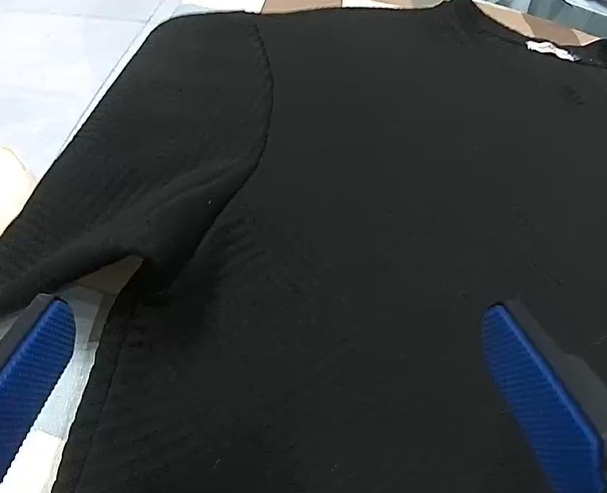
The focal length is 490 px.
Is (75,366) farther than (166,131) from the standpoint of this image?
No

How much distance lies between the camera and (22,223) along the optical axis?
0.202 meters

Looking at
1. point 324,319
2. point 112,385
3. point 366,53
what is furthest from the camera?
point 366,53

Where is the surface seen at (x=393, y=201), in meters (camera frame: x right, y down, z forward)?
(0.045, -0.022, 0.244)

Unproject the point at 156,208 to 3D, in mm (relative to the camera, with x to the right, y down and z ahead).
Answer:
(-61, -15, 199)

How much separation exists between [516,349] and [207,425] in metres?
0.108

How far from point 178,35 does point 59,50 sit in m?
1.039

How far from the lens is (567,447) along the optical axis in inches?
2.95

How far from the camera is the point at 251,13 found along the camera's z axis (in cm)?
34.3

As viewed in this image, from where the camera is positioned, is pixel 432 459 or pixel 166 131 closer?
pixel 432 459

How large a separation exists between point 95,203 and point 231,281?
7.5cm

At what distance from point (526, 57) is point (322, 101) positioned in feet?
0.709

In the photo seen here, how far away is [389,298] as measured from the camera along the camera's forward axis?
209 millimetres

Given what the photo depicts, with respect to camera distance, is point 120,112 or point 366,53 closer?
point 120,112

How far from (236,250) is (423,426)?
0.348ft

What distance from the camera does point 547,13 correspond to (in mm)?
821

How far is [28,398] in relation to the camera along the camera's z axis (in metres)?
0.091

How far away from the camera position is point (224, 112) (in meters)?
0.266

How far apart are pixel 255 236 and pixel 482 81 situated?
0.225 metres

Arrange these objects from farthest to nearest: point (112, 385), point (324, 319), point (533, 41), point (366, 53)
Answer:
point (533, 41), point (366, 53), point (324, 319), point (112, 385)

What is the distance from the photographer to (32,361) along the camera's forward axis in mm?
94

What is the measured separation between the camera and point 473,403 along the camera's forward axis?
0.602 feet

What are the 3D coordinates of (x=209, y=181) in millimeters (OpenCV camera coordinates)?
(-44, -30, 228)
